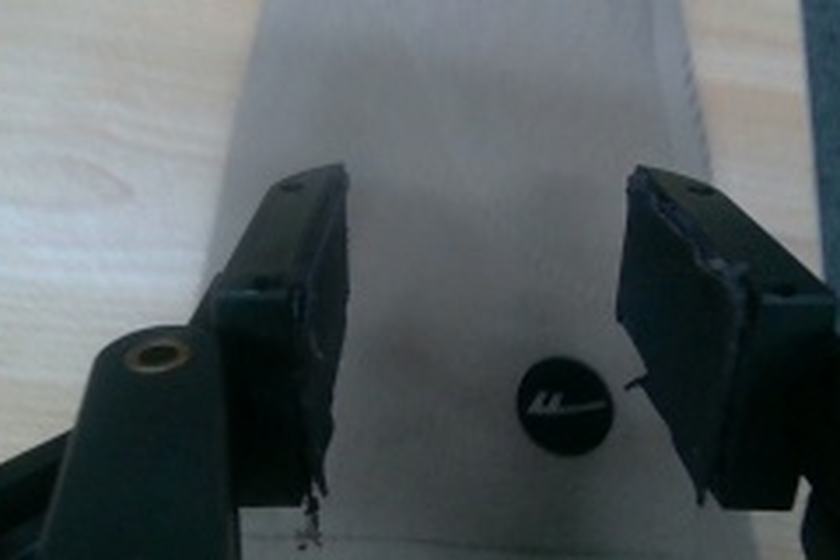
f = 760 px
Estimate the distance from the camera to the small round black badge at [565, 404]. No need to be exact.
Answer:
About 13 cm
